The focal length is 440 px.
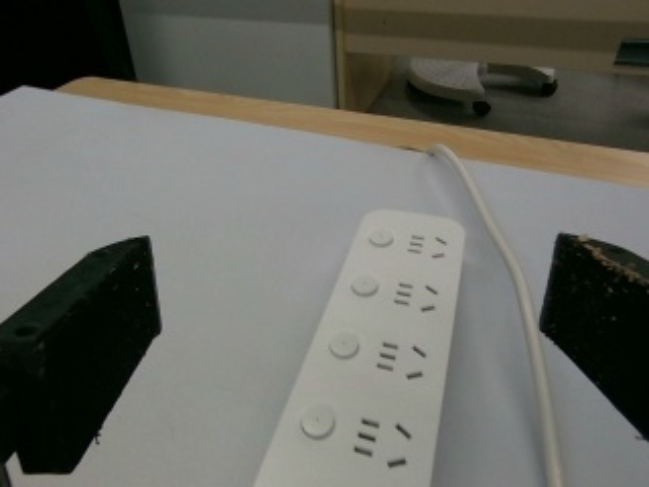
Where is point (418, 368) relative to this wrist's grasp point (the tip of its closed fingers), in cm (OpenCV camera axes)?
(3.9, 5.3, 9.9)

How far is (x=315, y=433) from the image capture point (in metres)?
0.188

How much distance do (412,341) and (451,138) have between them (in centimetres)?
31.2

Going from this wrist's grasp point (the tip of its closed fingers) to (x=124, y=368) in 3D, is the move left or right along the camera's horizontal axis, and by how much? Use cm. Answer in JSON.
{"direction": "left", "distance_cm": 4.3}

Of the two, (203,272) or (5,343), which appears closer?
(5,343)

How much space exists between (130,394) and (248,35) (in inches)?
58.14

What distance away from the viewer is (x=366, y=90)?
1.750 m

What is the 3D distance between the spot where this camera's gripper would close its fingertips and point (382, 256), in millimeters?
160

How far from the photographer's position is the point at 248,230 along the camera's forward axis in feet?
1.131

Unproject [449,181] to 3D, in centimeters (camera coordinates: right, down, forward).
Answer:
(10.6, -5.3, 38.0)

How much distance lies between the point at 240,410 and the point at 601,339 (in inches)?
7.49

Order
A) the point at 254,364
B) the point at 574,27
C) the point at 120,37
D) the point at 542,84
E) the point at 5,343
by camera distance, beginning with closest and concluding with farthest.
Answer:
the point at 5,343
the point at 254,364
the point at 574,27
the point at 120,37
the point at 542,84

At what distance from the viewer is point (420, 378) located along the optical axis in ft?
0.682

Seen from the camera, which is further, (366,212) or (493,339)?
(366,212)

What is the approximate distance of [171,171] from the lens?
419 mm

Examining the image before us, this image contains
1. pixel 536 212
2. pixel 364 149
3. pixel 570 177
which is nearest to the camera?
pixel 536 212

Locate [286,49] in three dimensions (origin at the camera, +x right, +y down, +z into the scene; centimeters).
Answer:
(-12.6, -64.6, 146.4)

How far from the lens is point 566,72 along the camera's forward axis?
210.2 centimetres

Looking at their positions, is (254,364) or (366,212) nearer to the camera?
(254,364)

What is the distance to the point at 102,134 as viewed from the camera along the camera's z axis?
488 millimetres

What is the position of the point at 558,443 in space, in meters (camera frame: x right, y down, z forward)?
(0.110, 0.094, 0.210)

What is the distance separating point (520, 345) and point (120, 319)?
9.19 inches

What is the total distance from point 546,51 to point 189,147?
1.262 metres

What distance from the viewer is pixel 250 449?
21.5cm

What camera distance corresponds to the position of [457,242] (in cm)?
27.5

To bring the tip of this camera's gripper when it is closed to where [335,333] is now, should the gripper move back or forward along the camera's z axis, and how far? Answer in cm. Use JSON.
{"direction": "forward", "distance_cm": 11.6}

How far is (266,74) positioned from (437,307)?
4.840 feet
